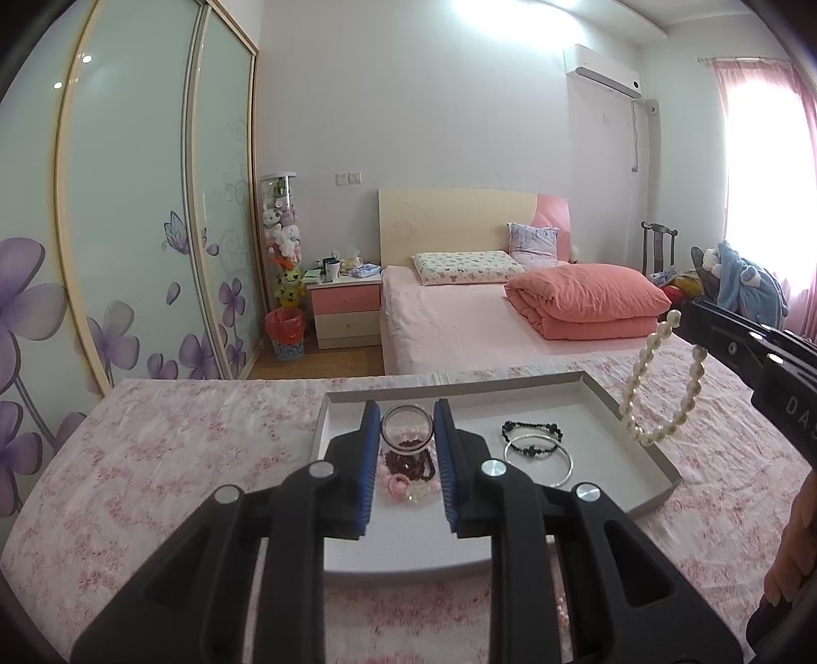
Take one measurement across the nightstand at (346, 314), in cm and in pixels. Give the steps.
Physical size: about 46.8 cm
Opposite edges: (343, 276), (349, 347)
Size in pixels = sqrt((349 - 343)^2 + (347 - 276)^2) = 71 px
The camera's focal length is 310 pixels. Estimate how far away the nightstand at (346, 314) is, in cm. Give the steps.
Depth = focal length * physical size / size in pixels = 310 * 46.8 / 71 = 204.3 cm
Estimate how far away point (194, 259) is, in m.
1.206
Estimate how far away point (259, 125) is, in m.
1.684
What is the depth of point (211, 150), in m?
1.215
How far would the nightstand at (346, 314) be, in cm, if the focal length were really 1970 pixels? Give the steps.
Depth = focal length * physical size / size in pixels = 1970 * 46.8 / 71 = 1298.5 cm
